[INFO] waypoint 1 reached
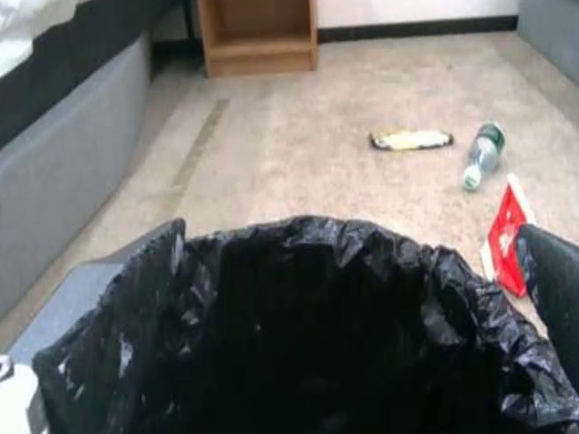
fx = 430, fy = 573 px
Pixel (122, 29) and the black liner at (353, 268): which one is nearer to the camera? The black liner at (353, 268) is in front.
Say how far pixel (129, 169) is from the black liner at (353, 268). I'd say 35.5 inches.
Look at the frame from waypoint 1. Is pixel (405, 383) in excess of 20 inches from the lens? no
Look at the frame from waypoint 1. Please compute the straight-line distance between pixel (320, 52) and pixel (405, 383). I get 59.3 inches.
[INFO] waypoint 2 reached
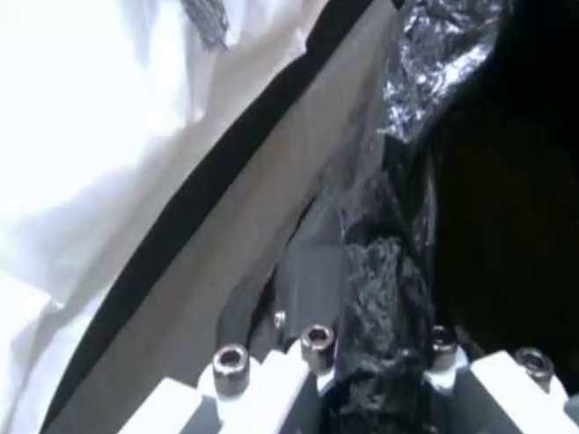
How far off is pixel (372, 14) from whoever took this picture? The depth is 27.9 inches.
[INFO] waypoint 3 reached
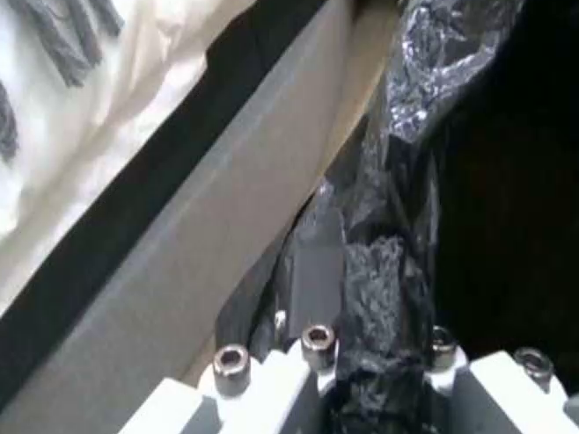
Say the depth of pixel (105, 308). The depth is 18.5 inches.
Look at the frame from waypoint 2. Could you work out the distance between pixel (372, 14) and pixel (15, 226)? It's about 23.6 inches.
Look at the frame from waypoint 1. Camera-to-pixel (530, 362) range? 7.3 inches, roughly.
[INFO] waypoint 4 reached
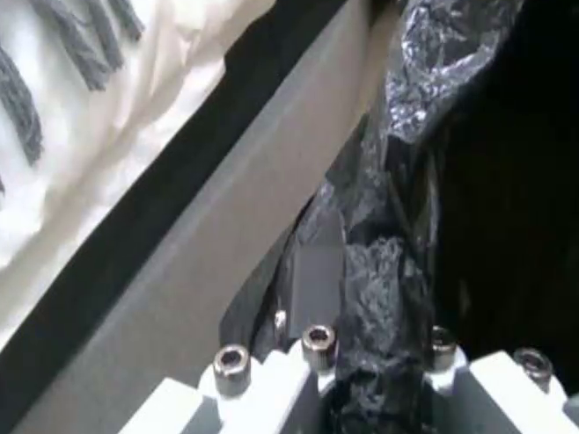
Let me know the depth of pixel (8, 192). Approximately 12.5 inches.
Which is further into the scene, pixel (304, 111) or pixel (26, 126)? Pixel (304, 111), by depth.
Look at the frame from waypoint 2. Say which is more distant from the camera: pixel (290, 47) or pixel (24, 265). Farther: pixel (290, 47)
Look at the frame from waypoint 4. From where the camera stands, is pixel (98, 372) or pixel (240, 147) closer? It looks like pixel (98, 372) is nearer.
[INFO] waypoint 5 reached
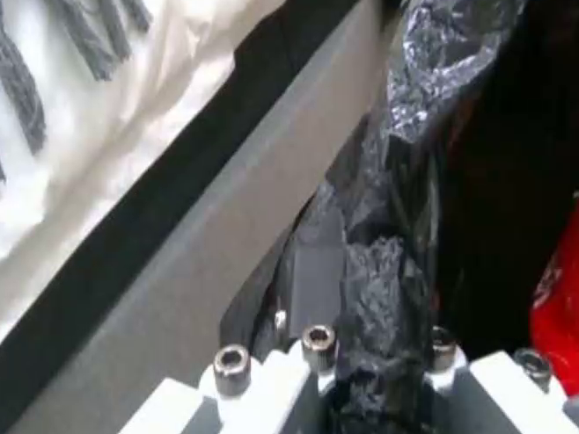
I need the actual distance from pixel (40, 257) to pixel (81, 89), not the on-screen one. Around 4.2 inches.
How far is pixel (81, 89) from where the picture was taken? It's about 14.0 inches away.
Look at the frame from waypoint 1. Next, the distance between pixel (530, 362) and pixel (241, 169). roughly 33.4 inches
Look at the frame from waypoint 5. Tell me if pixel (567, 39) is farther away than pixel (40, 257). no
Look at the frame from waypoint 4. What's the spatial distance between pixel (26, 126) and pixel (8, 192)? Best guess: 1.5 inches.
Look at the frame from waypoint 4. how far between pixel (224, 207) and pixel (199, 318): It's about 4.4 inches.
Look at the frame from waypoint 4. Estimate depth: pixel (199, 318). Roughly 22.0 inches.
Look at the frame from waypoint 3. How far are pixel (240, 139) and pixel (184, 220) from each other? Best guess: 5.2 inches.
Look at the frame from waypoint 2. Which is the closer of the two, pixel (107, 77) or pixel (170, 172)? That's pixel (107, 77).
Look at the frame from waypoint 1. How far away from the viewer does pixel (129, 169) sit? The depth is 41.2 inches.
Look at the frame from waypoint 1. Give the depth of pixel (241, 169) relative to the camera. 39.2 inches, roughly.
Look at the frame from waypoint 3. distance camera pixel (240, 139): The camera is 24.7 inches from pixel (240, 139).
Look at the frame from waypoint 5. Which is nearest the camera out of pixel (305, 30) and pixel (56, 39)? That would be pixel (56, 39).
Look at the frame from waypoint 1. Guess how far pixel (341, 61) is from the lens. 61.4 inches or so.
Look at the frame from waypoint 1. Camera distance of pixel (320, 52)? 65.4 inches, roughly.
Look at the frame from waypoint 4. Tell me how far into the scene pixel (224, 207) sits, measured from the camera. Depth: 22.5 inches.
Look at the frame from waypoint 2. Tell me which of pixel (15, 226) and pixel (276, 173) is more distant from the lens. Pixel (276, 173) is the farther one.
